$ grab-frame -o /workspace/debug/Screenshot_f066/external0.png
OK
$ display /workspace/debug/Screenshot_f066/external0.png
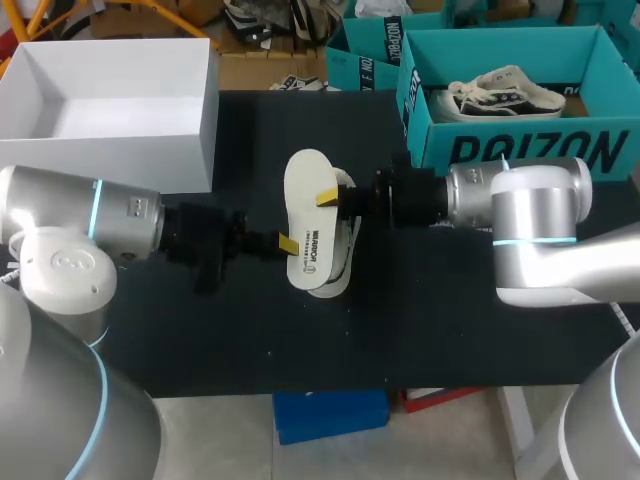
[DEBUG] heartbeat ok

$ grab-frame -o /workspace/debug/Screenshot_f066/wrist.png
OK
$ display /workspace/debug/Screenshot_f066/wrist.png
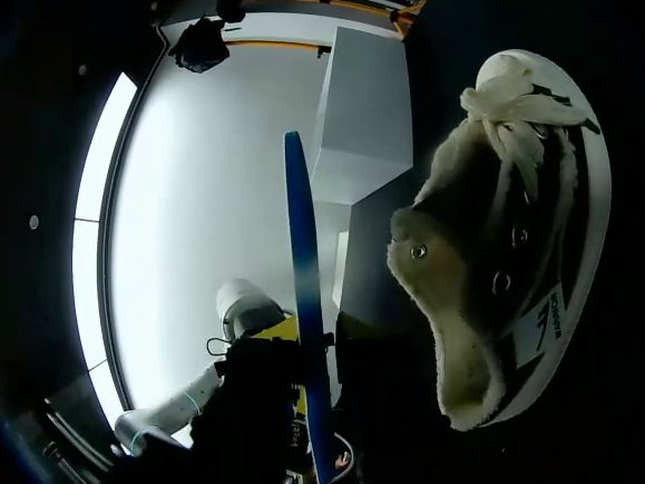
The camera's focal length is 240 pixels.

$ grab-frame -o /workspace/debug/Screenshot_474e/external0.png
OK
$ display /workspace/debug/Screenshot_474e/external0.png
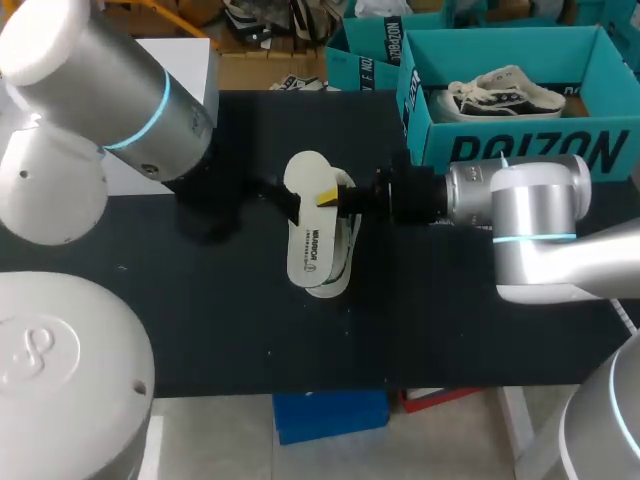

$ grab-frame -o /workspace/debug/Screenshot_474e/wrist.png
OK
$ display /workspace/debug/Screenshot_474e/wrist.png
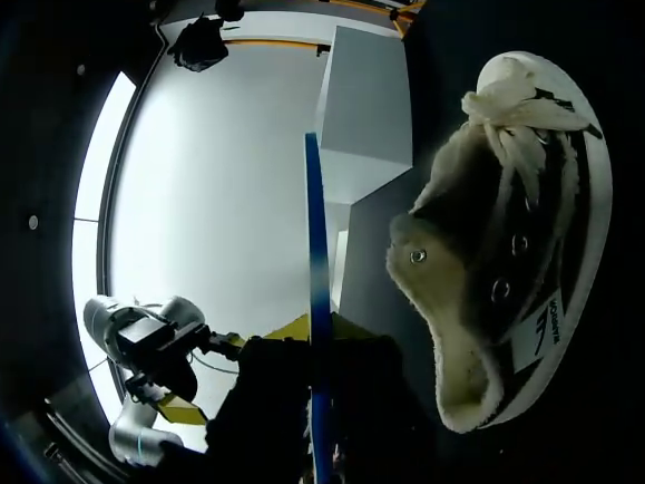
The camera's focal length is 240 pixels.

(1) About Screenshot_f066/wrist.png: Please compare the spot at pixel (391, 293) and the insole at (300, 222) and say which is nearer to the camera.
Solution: The insole at (300, 222).
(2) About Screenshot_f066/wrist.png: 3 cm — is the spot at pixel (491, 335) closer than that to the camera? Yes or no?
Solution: No.
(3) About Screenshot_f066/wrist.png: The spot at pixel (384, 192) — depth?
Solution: Roughly 43.7 cm.
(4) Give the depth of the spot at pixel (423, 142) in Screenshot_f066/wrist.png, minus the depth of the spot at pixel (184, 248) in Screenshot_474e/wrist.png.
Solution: -117.8 cm.
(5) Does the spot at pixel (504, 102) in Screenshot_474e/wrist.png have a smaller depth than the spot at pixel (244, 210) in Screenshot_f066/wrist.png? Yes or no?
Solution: Yes.
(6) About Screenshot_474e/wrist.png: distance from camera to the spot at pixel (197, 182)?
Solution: Roughly 147.2 cm.
